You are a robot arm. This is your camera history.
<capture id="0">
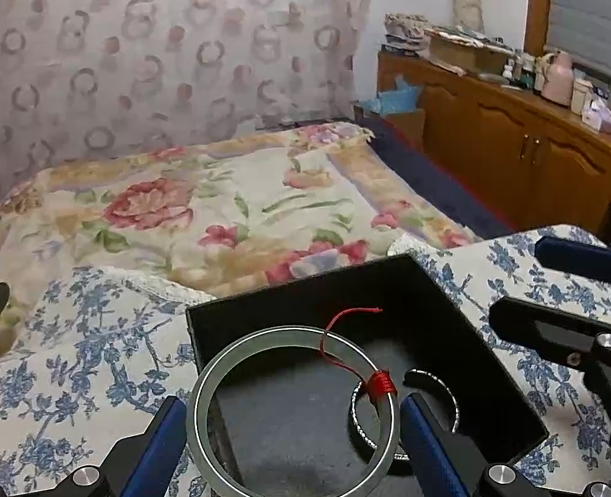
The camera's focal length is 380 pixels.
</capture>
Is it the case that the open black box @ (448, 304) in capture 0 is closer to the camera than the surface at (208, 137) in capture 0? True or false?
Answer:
true
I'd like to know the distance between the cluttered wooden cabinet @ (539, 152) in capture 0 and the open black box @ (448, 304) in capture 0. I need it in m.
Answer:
approximately 1.39 meters
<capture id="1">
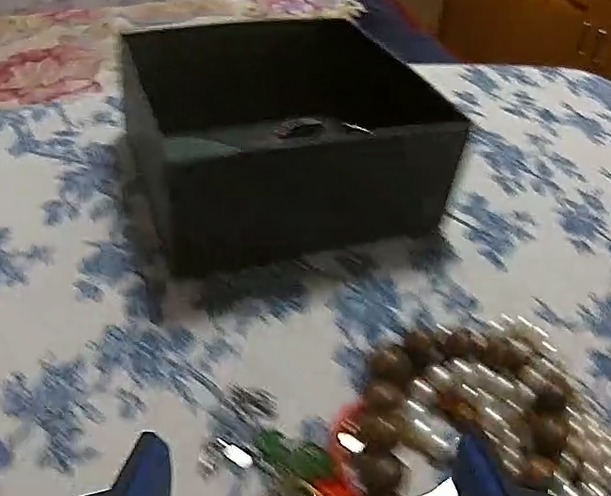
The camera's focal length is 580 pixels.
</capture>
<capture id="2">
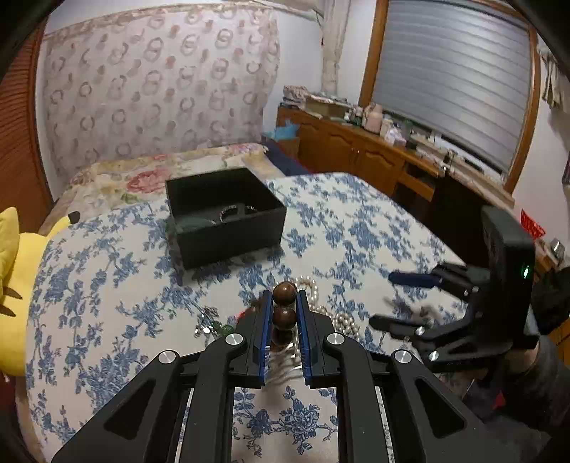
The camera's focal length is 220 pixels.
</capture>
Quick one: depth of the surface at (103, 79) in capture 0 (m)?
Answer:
approximately 1.54 meters
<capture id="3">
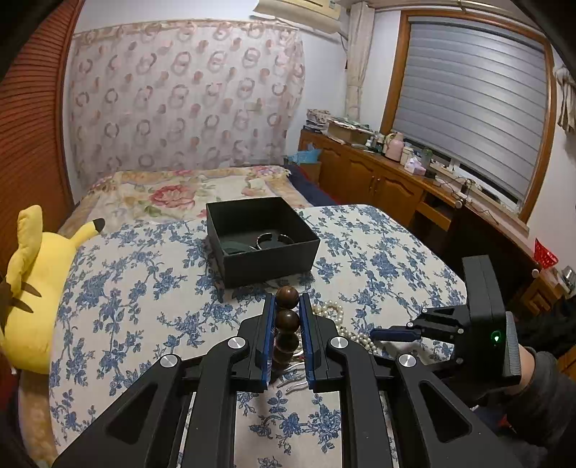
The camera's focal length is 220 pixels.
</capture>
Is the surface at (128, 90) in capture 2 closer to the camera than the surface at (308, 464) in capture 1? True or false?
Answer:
false
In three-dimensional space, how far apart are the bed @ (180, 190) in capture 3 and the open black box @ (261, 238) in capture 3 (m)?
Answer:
approximately 0.96 meters
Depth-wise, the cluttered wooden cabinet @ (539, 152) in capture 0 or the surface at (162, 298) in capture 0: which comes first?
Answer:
the surface at (162, 298) in capture 0
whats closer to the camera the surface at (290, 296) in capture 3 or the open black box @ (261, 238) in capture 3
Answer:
the surface at (290, 296) in capture 3
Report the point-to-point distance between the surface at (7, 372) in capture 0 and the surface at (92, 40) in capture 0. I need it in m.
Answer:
approximately 1.84 meters
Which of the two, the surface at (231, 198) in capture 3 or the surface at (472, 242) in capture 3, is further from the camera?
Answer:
the surface at (231, 198) in capture 3
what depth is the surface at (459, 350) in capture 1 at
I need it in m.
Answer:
approximately 0.19 meters
